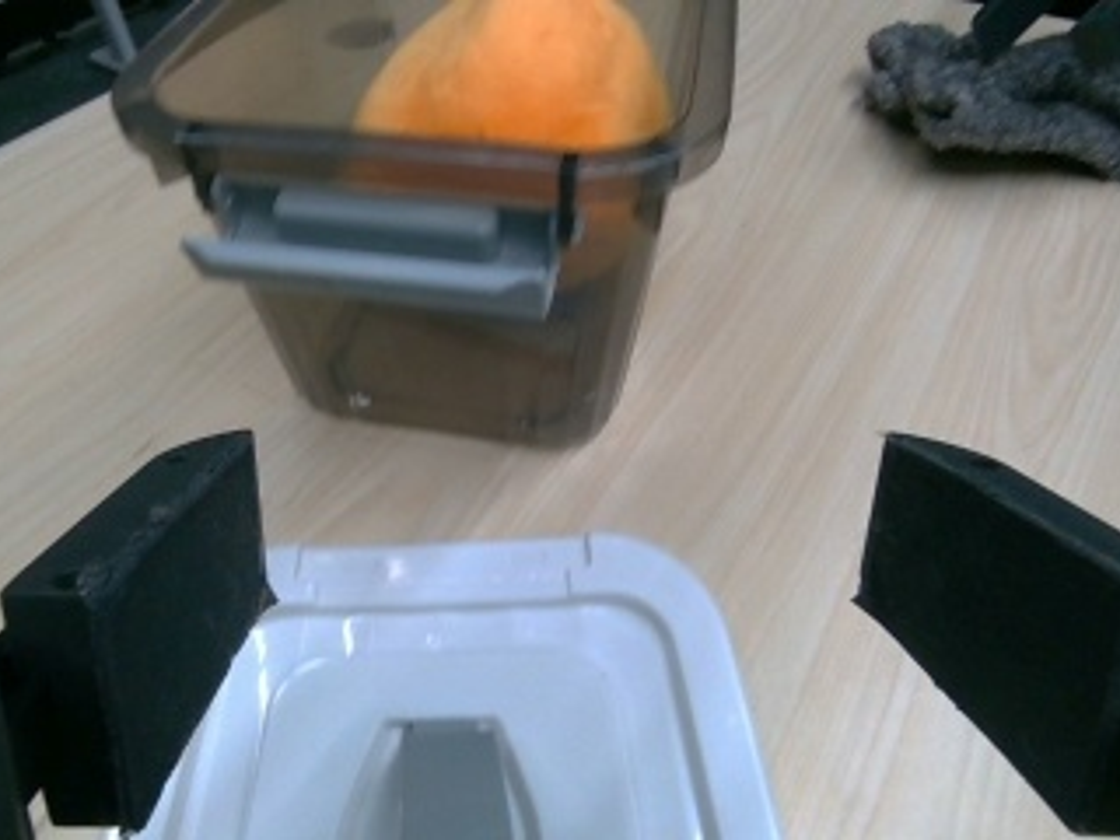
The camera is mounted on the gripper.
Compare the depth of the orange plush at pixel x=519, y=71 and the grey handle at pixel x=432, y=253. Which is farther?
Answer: The orange plush is more distant.
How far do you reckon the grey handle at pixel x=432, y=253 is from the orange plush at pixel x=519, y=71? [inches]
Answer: That's roughly 4.3 in.
